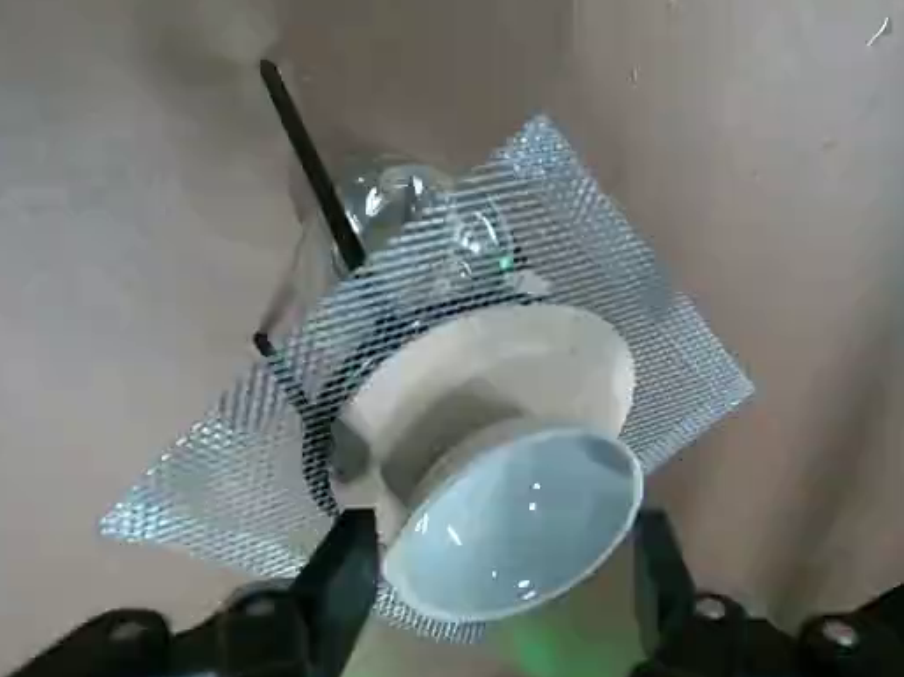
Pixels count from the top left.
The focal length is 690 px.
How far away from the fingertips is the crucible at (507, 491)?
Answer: 1.4 centimeters.
